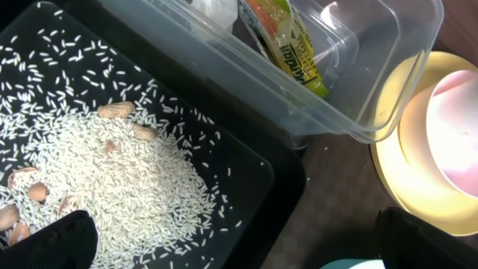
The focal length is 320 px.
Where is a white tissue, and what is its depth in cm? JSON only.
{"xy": [215, 1], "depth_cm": 25.4}
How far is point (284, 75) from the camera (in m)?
0.184
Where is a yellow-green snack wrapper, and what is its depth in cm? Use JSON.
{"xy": [268, 15], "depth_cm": 27.8}
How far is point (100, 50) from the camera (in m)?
0.254
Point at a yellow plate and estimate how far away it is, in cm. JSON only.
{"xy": [462, 215], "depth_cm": 31.4}
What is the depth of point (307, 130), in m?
0.259
